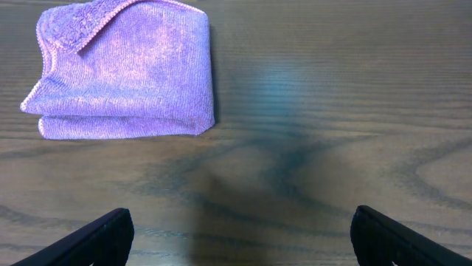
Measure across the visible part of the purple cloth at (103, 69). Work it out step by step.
True size ≈ 14.6 cm
Edge pixels: (43, 69), (210, 69)
Size in pixels = 210 - 43 = 167 px
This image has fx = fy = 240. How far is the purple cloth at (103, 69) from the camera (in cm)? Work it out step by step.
Depth = focal length * true size / size in pixels = 240 * 14.6 / 167 = 21.0 cm
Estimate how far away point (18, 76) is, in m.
0.24
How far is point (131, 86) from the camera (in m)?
0.20
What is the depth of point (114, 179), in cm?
20.0
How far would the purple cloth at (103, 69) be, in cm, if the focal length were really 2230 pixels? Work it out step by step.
Depth = focal length * true size / size in pixels = 2230 * 14.6 / 167 = 195.0 cm
